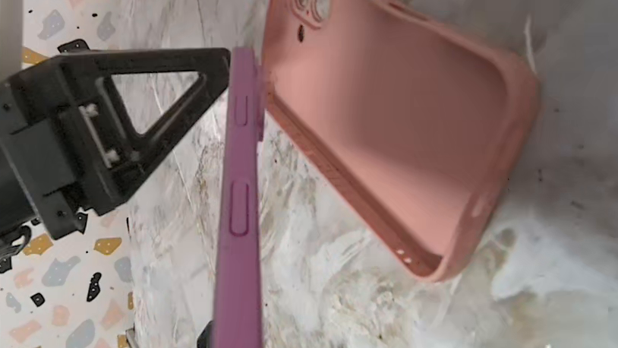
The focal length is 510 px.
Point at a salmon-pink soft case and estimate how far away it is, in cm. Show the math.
Location: (408, 109)
Endpoints: (337, 190), (419, 14)
Span in pixels = sqrt((419 - 337)^2 + (190 - 14)^2) = 194 px
True span ≈ 7.3 cm
Depth = focal length * true span / span in pixels = 510 * 7.3 / 194 = 19.2 cm
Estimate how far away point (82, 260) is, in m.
0.771
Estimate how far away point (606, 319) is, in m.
0.125
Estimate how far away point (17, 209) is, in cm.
23.5
